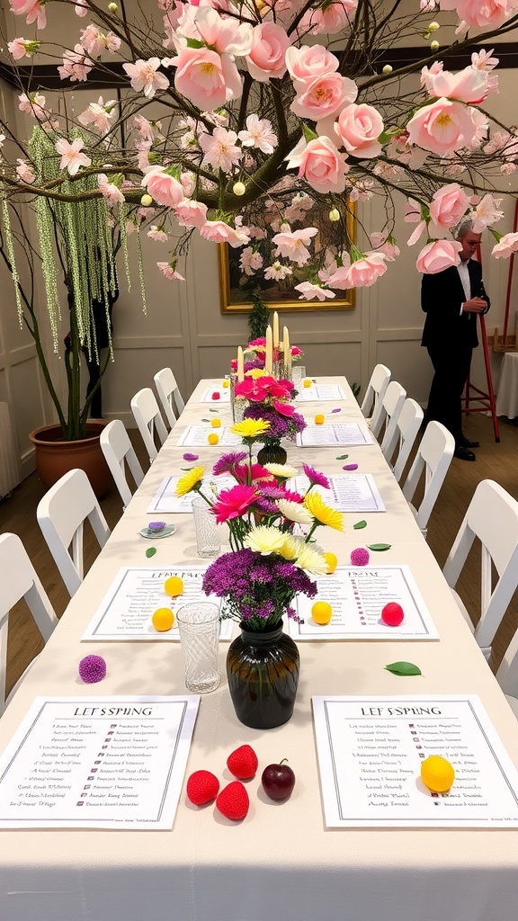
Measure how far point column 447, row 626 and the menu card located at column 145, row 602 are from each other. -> Around 70 cm.
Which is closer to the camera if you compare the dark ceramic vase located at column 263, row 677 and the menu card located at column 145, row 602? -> The dark ceramic vase.
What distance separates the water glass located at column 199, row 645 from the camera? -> Around 190 cm.
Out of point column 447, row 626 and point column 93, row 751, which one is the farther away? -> Point column 447, row 626.
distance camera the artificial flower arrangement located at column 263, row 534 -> Around 169 cm.
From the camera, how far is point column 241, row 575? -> Around 171 cm.
